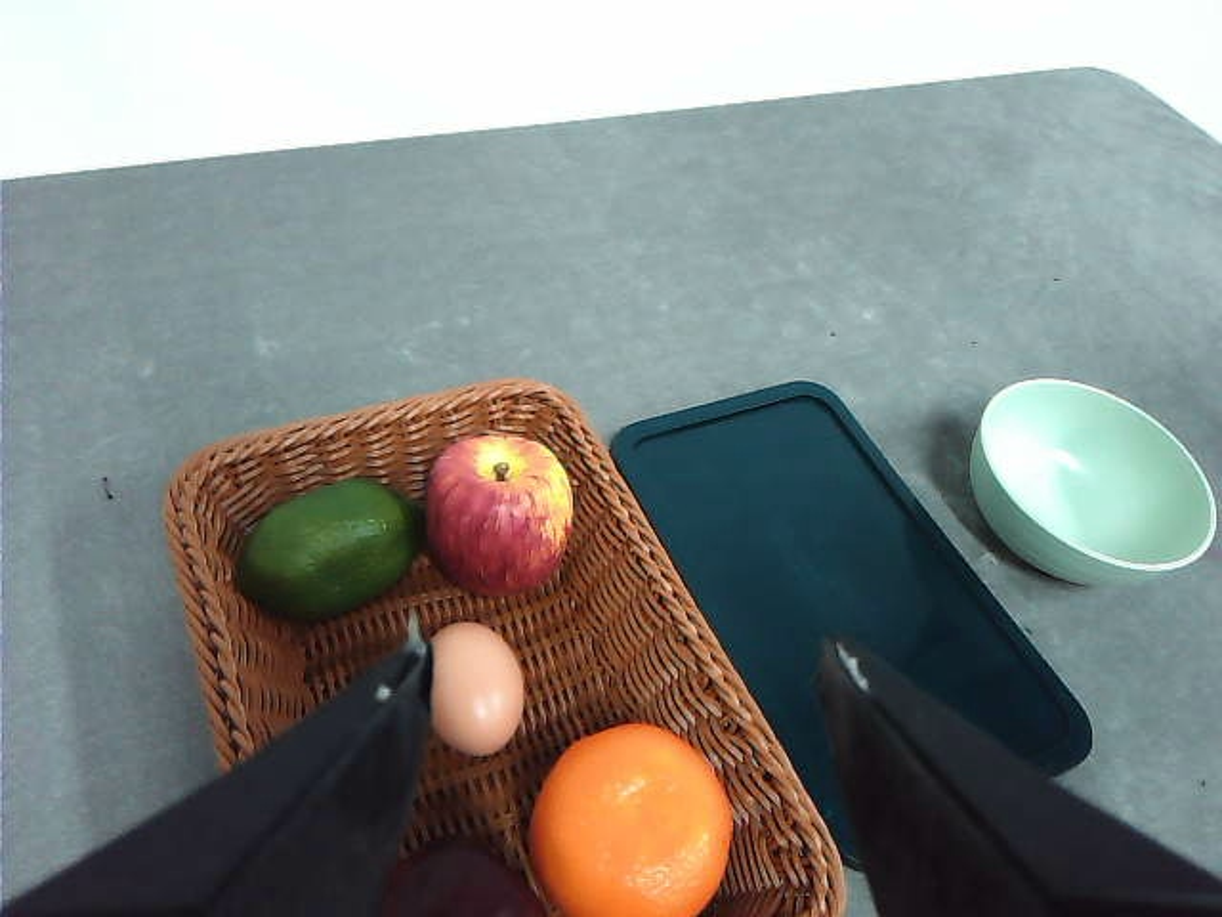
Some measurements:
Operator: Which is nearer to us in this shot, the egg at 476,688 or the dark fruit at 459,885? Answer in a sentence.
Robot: Of the dark fruit at 459,885 and the egg at 476,688, the one nearer the lens is the dark fruit.
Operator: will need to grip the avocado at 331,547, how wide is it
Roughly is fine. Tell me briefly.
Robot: In reality, the avocado at 331,547 is 54 millimetres wide.
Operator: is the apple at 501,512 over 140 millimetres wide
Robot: nope
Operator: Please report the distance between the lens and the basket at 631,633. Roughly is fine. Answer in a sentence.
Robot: The estimated depth of the basket at 631,633 from the camera is 410 millimetres.
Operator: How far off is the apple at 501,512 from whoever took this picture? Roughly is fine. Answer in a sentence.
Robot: Measured from the camera, the apple at 501,512 is 388 millimetres away.
